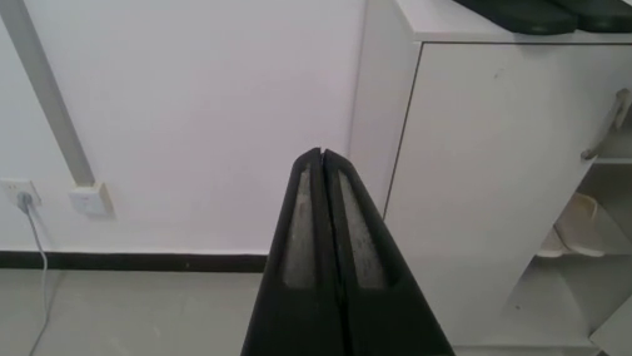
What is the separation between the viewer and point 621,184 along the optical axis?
2.314ft

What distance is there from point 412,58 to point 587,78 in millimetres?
168

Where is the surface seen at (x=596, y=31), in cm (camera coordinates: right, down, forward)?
(24.2, -12.6, 36.8)

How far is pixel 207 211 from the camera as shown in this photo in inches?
32.42

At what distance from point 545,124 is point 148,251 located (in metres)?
0.799

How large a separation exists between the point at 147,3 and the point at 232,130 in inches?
9.29

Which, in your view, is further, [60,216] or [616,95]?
[60,216]

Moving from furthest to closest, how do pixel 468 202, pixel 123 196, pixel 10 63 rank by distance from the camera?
pixel 123 196, pixel 10 63, pixel 468 202

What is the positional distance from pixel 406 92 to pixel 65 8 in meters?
0.495

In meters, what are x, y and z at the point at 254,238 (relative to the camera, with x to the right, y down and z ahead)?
(-0.135, 0.133, 0.885)

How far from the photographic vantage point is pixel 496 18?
1.205ft

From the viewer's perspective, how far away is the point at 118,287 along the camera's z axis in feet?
2.955

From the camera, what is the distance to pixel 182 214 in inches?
32.61

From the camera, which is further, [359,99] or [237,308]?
[237,308]

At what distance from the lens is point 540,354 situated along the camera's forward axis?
0.845 m

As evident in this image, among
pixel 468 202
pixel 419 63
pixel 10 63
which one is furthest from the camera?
pixel 10 63

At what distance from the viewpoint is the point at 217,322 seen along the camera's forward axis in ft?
2.825

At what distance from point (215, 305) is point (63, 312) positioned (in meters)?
0.333

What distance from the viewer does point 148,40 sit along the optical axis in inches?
23.23

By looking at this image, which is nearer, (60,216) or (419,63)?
(419,63)

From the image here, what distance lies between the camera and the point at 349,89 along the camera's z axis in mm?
659

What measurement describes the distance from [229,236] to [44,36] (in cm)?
49.7

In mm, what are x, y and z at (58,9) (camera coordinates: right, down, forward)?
(-366, -239, 554)
